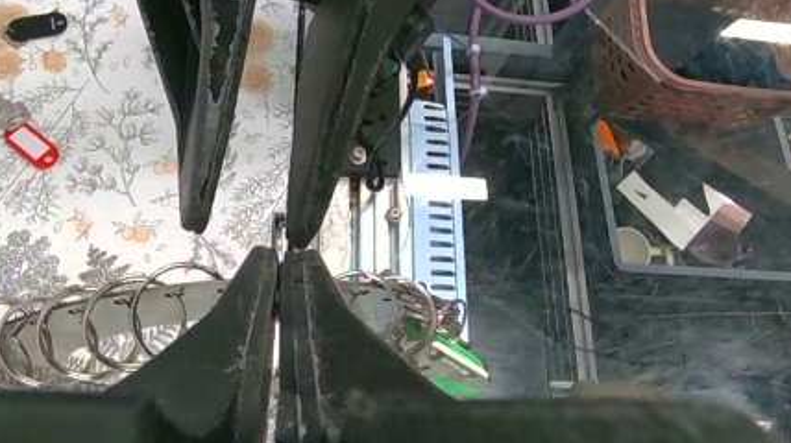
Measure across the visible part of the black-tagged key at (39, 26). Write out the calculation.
Actual size ≈ 5.0 cm
Endpoints: (5, 33), (67, 21)
Size in the image = √((67 − 5)² + (33 − 21)²) = 63 px
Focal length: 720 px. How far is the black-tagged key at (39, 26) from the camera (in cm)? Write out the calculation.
Distance = focal length × actual size ÷ size in the image = 720 × 5.0 ÷ 63 = 57.1 cm
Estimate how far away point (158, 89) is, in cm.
57.8
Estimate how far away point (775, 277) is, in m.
0.56
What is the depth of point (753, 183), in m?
0.60
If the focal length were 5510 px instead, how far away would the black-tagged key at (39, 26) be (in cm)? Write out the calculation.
Distance = focal length × actual size ÷ size in the image = 5510 × 5.0 ÷ 63 = 437.3 cm
